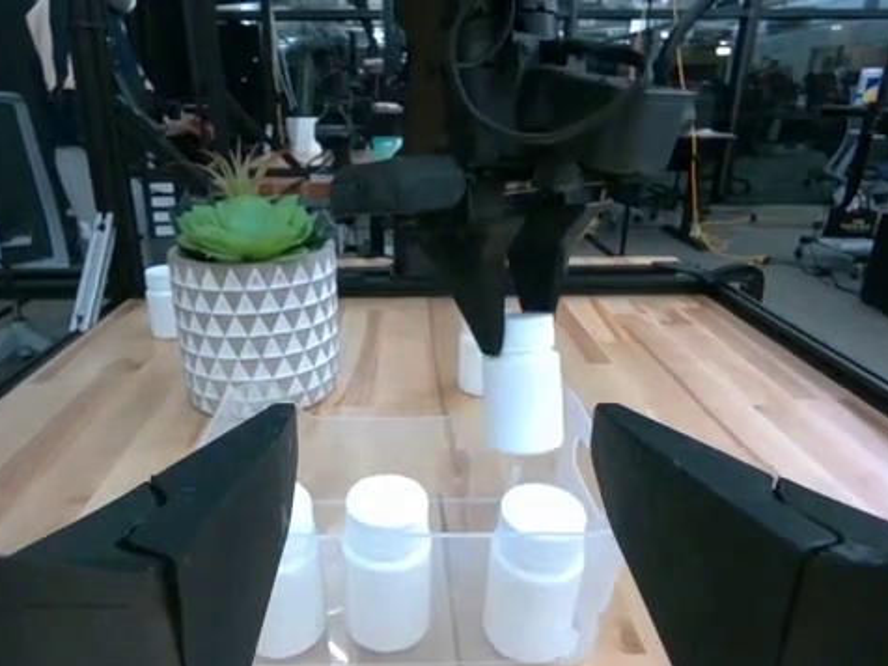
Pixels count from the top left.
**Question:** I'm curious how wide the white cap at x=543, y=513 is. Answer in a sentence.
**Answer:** It's about 34 mm across.

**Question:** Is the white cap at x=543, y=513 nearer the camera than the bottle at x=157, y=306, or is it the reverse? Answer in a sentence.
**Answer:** That's the white cap.

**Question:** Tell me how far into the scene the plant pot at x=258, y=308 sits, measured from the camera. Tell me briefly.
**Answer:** Roughly 439 mm from the viewpoint.

